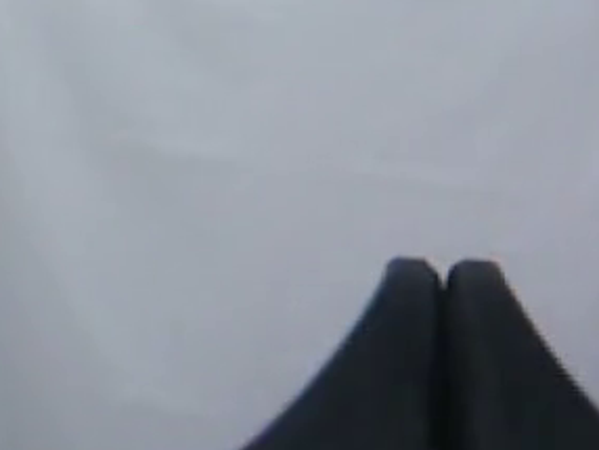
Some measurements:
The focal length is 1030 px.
Based on this photo, what's the distance between pixel (382,434) and pixel (321,210)? (Unit: centimetres) Format: JSON
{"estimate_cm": 69.9}

Which is closer to where the photo was taken from, pixel (595,432) or pixel (436,103)? Format: JSON
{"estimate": "pixel (595,432)"}

Which one is closer up, pixel (76,348) or pixel (382,434)? Format: JSON
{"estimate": "pixel (382,434)"}

Straight-line distance, pixel (76,348) to pixel (595,432)? (Unit: centimetres) Format: JSON
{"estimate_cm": 75.8}

